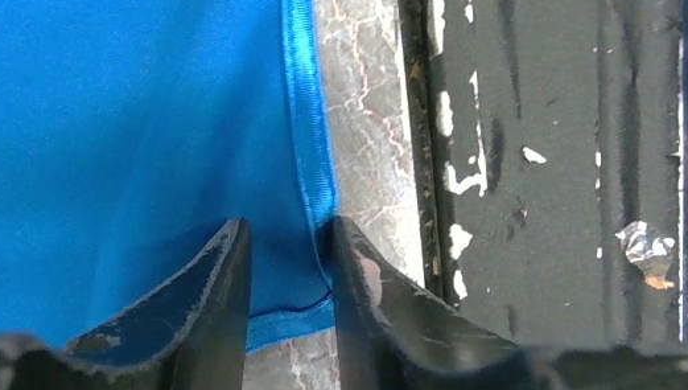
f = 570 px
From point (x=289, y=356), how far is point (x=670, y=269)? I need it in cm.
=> 10.3 centimetres
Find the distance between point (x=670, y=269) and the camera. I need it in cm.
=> 15.6 centimetres
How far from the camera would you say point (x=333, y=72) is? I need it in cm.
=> 14.4 centimetres
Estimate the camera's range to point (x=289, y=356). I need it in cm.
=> 16.2 centimetres
